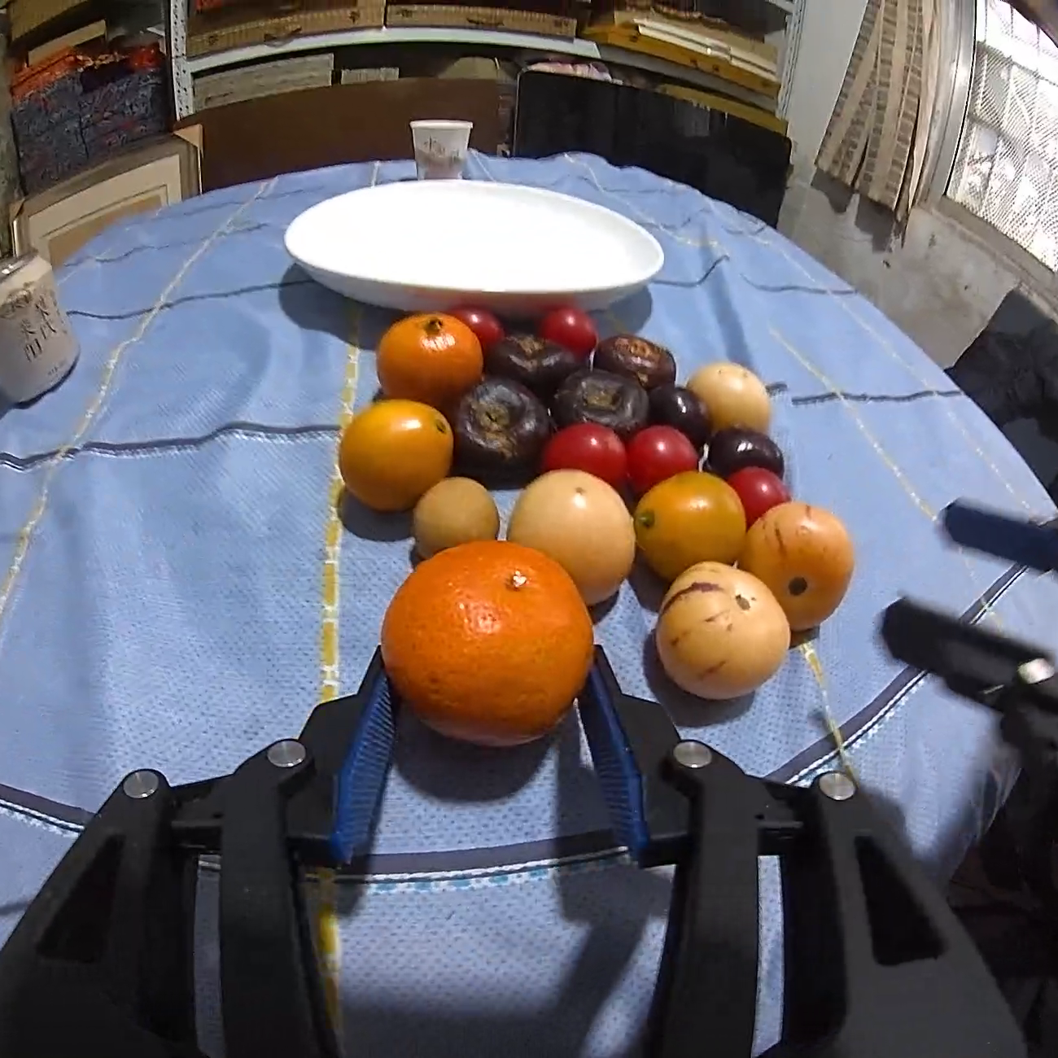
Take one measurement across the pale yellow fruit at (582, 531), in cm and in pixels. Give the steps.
Real size ≈ 3.9 cm
Endpoints: (527, 486), (629, 570)
Size in the image = sqrt((629 - 527)^2 + (570 - 486)^2) = 132 px
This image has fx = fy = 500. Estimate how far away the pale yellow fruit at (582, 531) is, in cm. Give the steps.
Distance from the camera = focal length * real size / size in the image = 500 * 3.9 / 132 = 14.8 cm
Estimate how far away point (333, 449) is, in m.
0.19
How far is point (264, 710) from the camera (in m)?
0.12
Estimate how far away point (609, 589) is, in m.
0.14
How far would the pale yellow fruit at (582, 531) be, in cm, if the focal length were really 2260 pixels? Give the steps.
Distance from the camera = focal length * real size / size in the image = 2260 * 3.9 / 132 = 66.8 cm
